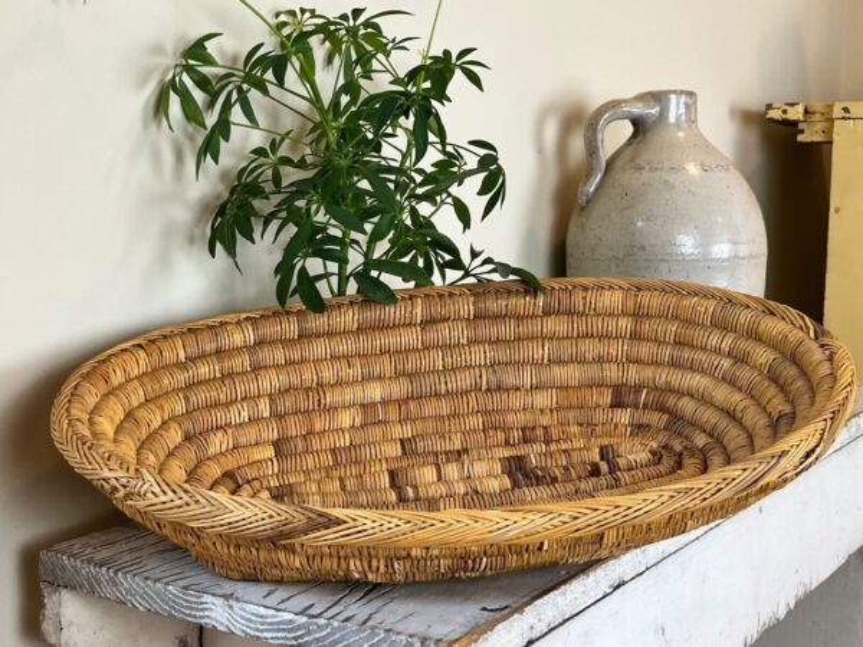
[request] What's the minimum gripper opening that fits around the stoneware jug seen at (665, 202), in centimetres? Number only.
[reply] 18.3
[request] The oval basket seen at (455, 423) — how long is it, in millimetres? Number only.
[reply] 596
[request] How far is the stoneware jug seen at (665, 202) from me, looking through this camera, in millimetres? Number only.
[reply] 1583
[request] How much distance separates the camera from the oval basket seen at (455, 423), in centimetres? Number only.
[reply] 134.7
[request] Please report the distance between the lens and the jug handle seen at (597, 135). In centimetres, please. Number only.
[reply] 161.9
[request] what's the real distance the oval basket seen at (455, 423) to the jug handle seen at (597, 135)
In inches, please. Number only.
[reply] 15.8
